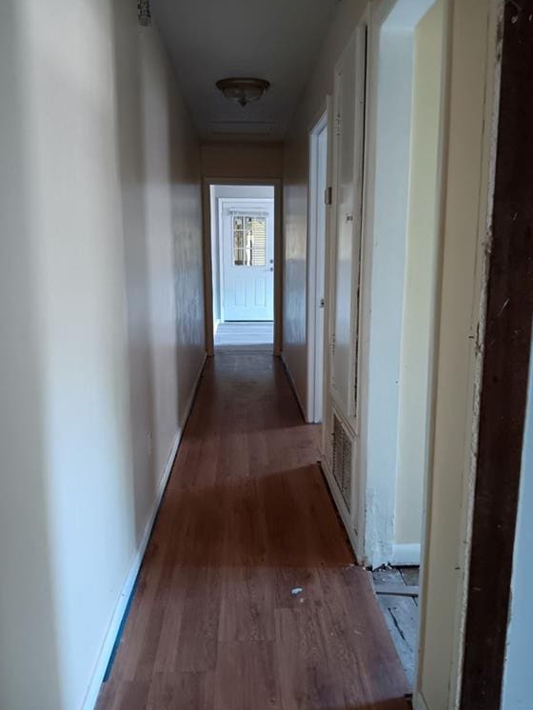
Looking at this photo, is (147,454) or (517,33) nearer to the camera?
(517,33)

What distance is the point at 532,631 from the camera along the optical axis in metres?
1.24

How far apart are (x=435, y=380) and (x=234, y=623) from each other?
1133 mm

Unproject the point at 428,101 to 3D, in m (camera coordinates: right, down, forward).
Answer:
(0.58, -0.91, 1.94)

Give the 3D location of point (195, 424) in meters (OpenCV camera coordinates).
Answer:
(-0.51, 0.50, 3.89)

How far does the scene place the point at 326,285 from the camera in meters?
2.94

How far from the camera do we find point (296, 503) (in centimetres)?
272

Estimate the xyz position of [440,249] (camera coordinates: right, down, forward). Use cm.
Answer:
(41, -25, 129)

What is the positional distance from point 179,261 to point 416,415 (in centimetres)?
215

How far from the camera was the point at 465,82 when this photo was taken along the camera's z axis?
3.71 ft

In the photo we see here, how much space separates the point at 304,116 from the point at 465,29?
2.96 meters

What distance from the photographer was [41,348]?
1.16 meters

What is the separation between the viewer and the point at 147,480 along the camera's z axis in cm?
240

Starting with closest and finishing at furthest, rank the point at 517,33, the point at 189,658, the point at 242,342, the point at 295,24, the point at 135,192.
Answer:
1. the point at 517,33
2. the point at 189,658
3. the point at 135,192
4. the point at 295,24
5. the point at 242,342

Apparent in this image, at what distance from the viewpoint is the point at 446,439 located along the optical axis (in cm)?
127

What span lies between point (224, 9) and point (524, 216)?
214cm

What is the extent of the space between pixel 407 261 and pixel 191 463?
1.82 m

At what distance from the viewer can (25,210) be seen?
1.09 meters

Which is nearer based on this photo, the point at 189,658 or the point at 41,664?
the point at 41,664

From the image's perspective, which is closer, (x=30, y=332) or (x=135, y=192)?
(x=30, y=332)

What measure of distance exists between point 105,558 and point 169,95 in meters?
2.72

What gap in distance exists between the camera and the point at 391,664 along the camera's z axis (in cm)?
167

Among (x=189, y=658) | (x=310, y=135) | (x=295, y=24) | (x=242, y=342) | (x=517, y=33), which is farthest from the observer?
(x=242, y=342)
